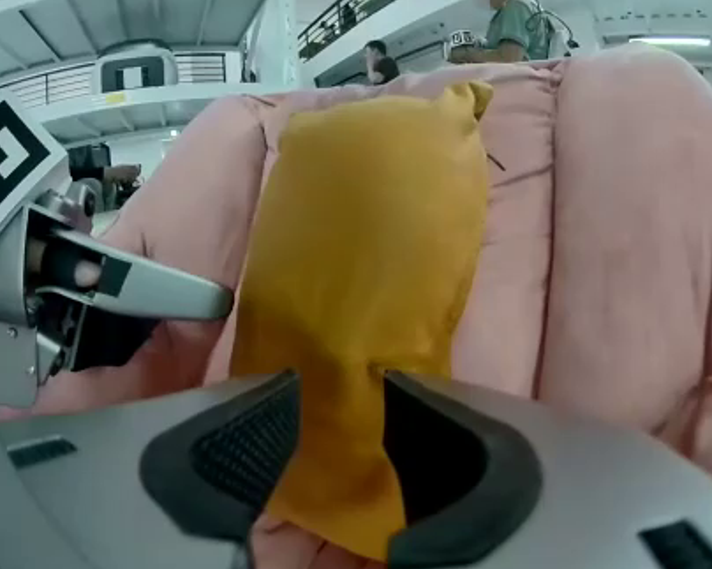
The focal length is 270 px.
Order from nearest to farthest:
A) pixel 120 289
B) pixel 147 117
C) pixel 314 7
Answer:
pixel 120 289
pixel 147 117
pixel 314 7

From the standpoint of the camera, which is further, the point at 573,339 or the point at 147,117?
the point at 147,117

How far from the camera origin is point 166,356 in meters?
0.277

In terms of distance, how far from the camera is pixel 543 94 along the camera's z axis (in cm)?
20.2

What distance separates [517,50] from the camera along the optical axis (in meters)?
0.768

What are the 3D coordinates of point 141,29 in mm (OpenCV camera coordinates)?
(-893, -1035, 587)

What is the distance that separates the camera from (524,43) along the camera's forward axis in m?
0.747

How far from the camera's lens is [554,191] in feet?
0.679

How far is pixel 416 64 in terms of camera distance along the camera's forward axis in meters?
3.460

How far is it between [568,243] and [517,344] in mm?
89

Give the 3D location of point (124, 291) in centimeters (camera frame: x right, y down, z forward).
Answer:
(-11.4, 0.8, 10.6)

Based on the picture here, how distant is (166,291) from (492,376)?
23.6 centimetres

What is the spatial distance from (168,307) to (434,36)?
496.6 centimetres

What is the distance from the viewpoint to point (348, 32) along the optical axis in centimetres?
322.6

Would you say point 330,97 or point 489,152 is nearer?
point 489,152

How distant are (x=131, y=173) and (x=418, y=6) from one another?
3888mm

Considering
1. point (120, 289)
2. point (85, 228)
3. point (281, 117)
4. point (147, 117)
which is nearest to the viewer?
point (120, 289)

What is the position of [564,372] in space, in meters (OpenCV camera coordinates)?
(0.145, 0.066, 0.162)

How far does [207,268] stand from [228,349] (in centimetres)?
10.4

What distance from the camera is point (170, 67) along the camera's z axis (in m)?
0.615

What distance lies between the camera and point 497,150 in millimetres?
214

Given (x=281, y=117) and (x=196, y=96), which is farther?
(x=196, y=96)

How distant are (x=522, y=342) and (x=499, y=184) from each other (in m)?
0.138
